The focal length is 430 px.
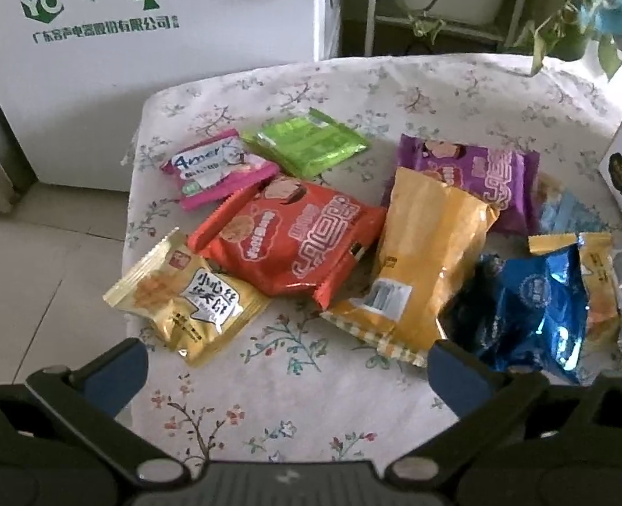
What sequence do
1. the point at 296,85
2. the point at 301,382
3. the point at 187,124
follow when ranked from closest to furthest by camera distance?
the point at 301,382 → the point at 187,124 → the point at 296,85

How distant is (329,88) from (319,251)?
231 millimetres

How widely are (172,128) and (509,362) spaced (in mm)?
331

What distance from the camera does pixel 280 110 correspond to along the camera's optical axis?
1.270 ft

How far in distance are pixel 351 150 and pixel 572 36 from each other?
333 mm

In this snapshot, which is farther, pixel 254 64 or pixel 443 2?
pixel 443 2

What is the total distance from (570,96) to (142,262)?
1.622ft

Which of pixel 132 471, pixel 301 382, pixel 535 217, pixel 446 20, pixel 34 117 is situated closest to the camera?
pixel 132 471

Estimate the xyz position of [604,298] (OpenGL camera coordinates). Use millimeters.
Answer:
(194, -31, -237)

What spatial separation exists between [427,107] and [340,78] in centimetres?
9.8

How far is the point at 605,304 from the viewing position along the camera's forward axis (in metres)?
0.235

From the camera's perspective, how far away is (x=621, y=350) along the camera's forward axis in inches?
9.36

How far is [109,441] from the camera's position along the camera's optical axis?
2.56 inches

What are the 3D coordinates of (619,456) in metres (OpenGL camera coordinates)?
(0.054, -0.035, -0.054)

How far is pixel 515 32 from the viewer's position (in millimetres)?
575

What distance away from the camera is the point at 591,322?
0.233 meters

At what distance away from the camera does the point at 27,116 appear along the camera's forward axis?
0.545m

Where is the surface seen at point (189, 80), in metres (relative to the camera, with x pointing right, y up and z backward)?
(-0.143, 0.205, -0.471)

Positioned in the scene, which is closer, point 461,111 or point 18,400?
point 18,400

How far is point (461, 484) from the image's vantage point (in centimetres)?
5.6

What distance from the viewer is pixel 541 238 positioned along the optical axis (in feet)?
0.841

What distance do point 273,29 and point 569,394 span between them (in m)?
0.431

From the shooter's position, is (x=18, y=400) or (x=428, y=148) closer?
(x=18, y=400)
